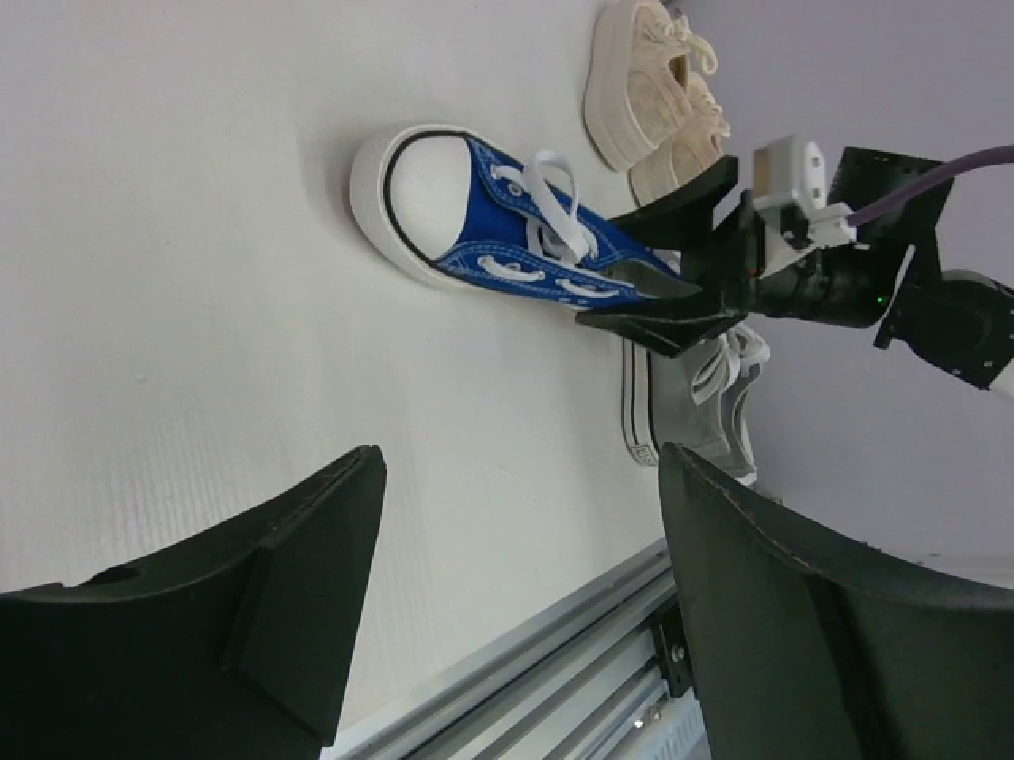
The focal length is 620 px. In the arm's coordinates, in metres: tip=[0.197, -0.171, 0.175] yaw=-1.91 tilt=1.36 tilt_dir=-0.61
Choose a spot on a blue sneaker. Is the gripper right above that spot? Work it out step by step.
Blue sneaker: at (466, 217)
Spot straight below the gripper: (205, 521)
Offset right in the image ≈ 0.085 m
Offset up in the image ≈ 0.167 m
Image right, in the arm's axes = (cos(yaw), sin(yaw)) = (cos(-1.91), sin(-1.91)) = (-0.333, -0.943)
Image up, in the arm's axes = (-sin(yaw), cos(yaw)) = (0.943, -0.333)
Move = offset right · image right + offset up · image up = 0.085 · (-0.333, -0.943) + 0.167 · (0.943, -0.333) = (0.129, -0.136) m
Goal = tip + move = (0.197, -0.171) + (0.129, -0.136) = (0.326, -0.307) m
Length of the move = √(0.129² + (-0.136)²) = 0.187 m
Lined up (within 0.02 m)? 0.187 ≥ 0.02, so no
